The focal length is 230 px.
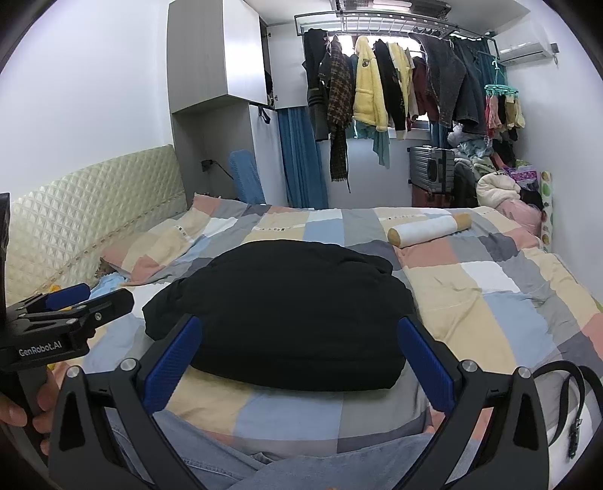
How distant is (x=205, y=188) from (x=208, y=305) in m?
1.62

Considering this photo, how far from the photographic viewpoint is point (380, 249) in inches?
28.87

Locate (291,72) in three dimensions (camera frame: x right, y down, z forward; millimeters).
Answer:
(-73, -1782, 1864)

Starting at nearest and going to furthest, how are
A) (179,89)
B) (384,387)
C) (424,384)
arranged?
(424,384) < (384,387) < (179,89)

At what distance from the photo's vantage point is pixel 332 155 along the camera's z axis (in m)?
1.61

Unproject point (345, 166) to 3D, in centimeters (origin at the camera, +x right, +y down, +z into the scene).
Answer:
(34.6, -60.7, 162.5)

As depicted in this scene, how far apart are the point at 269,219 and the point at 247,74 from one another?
1.20m

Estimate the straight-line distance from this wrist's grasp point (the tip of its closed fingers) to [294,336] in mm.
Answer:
213

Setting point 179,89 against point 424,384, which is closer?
point 424,384

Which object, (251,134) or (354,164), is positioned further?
(354,164)

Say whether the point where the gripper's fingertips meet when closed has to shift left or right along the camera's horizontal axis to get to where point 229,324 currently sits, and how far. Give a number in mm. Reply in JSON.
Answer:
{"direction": "left", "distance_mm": 110}

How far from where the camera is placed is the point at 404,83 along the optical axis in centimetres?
112.4

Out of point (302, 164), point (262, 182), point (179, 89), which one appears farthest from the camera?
point (302, 164)

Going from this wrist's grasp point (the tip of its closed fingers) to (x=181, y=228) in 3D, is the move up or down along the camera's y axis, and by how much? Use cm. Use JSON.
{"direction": "up", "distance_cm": 12.7}

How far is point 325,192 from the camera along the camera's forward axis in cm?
252.3

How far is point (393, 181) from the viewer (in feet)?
7.79

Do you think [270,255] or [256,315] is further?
[270,255]

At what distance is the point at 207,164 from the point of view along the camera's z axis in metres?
1.68

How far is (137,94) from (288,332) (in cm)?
163.4

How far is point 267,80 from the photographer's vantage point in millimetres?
1814

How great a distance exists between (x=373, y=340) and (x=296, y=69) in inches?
97.58

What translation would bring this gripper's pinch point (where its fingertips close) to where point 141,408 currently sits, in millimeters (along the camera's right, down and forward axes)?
(-48, 12, -84)

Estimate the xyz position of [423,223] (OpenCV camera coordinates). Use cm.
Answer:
(45.2, -9.0, 75.2)

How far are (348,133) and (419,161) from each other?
742 mm

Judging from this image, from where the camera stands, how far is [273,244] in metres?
0.55

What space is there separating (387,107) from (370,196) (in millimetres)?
1382

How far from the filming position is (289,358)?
30.7cm
